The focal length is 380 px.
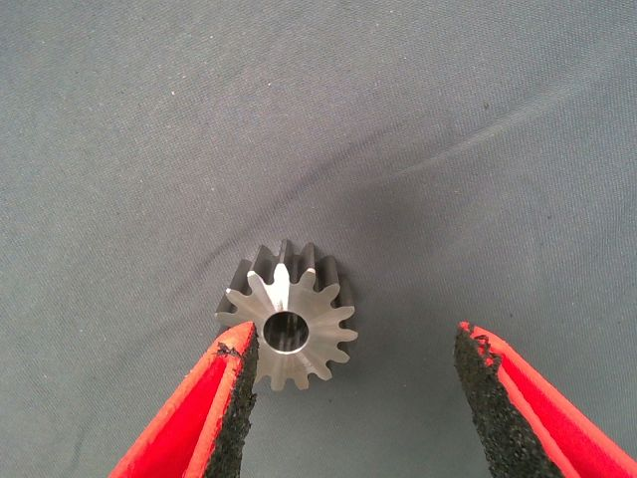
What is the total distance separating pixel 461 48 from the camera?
0.13 m

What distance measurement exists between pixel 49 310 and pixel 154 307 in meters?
0.04

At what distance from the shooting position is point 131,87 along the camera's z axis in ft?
0.44

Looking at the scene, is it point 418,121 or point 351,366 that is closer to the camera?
point 418,121

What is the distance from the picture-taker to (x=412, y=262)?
157 mm

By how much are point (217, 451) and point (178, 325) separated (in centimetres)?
10.7

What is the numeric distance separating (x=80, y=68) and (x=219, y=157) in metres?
0.06

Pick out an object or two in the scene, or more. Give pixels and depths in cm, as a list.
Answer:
- larger gear (287, 317): 14.1 cm

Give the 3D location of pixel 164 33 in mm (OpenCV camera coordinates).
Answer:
(-55, -69, 130)

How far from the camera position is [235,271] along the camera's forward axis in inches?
6.16

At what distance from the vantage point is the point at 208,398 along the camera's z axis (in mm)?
72

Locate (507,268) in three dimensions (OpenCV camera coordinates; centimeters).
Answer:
(7.6, 1.5, 15.9)

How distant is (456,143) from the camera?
0.470 ft

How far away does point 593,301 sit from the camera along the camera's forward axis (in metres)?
0.16

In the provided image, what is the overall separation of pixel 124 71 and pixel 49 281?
0.299 feet

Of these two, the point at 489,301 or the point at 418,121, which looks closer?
the point at 418,121

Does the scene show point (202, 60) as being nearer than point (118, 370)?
Yes

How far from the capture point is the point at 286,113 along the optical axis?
13.8 cm
